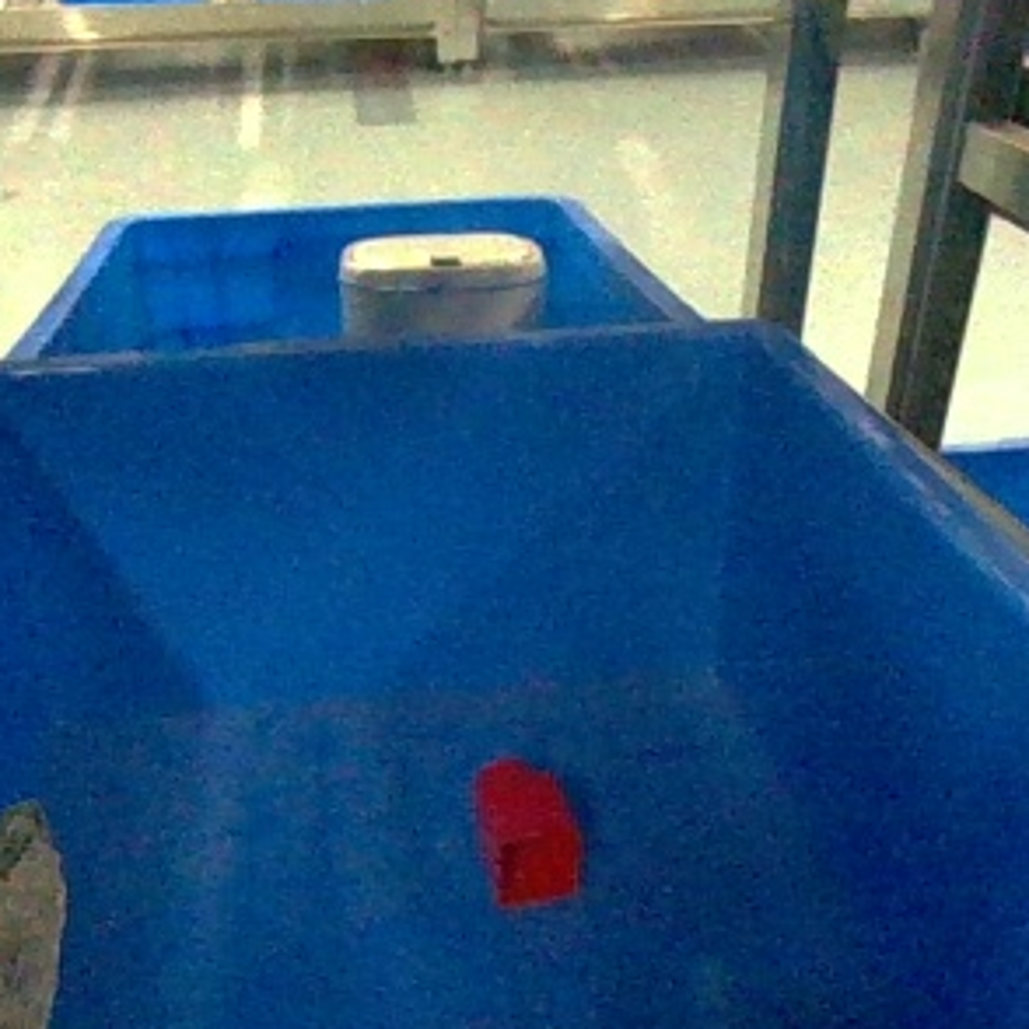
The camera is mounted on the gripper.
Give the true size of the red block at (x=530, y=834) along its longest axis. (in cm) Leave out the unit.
5.6
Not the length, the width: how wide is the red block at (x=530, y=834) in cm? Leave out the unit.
3.6
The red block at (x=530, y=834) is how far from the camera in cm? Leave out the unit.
52.0
